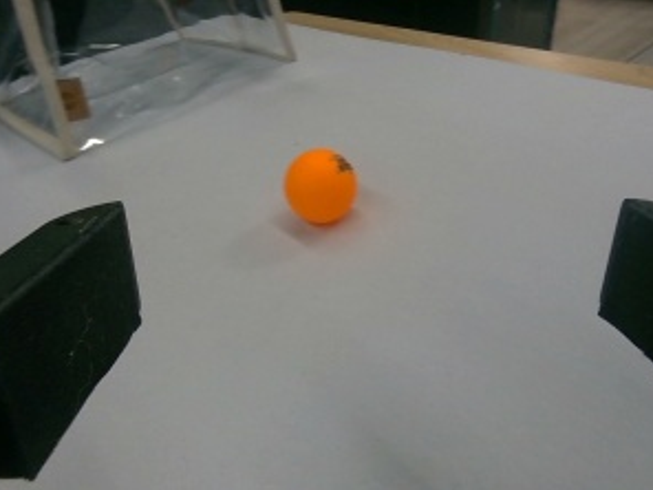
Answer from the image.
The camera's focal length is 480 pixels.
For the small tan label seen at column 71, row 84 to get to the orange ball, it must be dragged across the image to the right.
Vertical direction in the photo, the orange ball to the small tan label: up.
